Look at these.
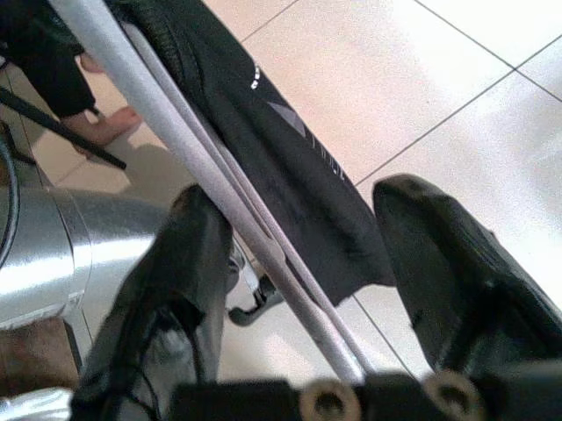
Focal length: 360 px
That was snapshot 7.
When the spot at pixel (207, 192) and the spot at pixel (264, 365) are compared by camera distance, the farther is the spot at pixel (264, 365).
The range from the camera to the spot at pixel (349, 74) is thirty-one inches.
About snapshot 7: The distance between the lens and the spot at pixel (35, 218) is nine inches.
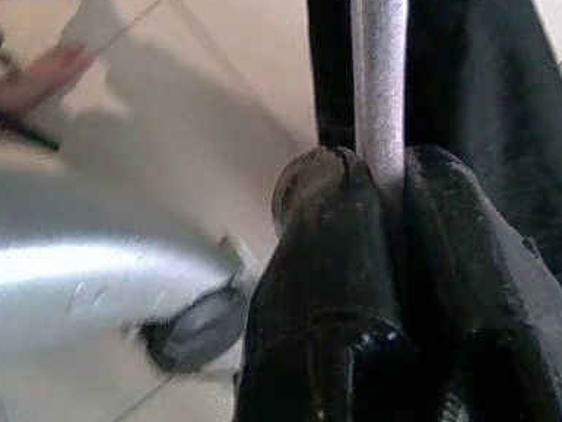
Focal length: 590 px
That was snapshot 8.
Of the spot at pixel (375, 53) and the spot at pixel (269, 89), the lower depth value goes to the spot at pixel (375, 53).
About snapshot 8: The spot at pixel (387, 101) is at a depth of three inches.
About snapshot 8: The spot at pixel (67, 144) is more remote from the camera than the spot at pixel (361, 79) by thirty-five inches.
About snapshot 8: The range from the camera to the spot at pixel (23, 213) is eleven inches.
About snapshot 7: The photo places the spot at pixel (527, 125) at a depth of twenty-five inches.
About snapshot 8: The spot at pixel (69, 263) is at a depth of eleven inches.
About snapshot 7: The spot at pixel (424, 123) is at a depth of twenty-eight inches.
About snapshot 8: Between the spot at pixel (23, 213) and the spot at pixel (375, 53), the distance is nine inches.
